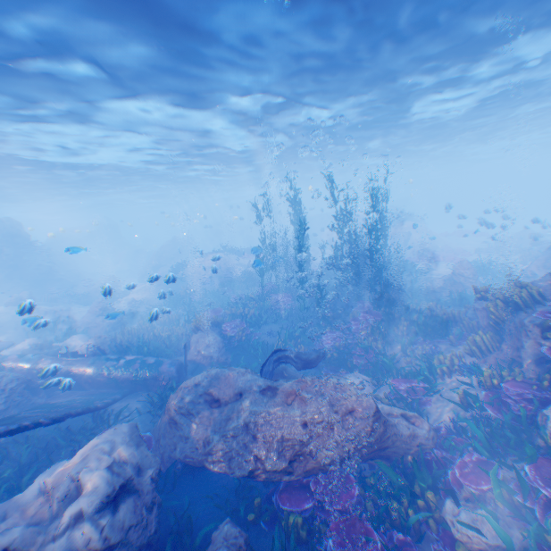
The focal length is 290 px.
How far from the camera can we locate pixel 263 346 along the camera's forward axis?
14.1m

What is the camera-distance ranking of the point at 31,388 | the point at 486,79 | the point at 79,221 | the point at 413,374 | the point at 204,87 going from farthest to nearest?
1. the point at 79,221
2. the point at 486,79
3. the point at 204,87
4. the point at 31,388
5. the point at 413,374

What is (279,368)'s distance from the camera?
10.4 m

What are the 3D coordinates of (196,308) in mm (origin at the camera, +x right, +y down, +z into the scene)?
(-6108, 2564, 21893)

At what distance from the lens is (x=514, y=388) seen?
6.87 meters

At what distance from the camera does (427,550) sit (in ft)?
17.4

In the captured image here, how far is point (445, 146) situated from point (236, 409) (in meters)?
42.2

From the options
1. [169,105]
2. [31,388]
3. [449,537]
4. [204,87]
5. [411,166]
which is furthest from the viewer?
[411,166]

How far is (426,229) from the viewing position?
116ft

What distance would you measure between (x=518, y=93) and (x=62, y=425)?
105ft

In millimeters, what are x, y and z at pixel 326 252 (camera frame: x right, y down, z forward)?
(6748, -3034, 37968)

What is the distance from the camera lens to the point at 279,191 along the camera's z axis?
66.3m

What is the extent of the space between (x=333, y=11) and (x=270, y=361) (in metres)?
12.0

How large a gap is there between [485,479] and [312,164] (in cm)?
3710

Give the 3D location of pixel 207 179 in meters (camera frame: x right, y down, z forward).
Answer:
(-9.11, -12.91, 38.46)

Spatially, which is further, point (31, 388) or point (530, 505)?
point (31, 388)

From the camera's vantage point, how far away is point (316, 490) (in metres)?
6.26

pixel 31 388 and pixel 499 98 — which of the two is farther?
pixel 499 98

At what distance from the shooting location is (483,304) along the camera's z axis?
1063 cm

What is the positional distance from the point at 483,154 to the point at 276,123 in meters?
45.7

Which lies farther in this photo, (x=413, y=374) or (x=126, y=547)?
(x=413, y=374)

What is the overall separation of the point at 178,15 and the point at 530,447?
14.2m

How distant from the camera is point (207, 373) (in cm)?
841
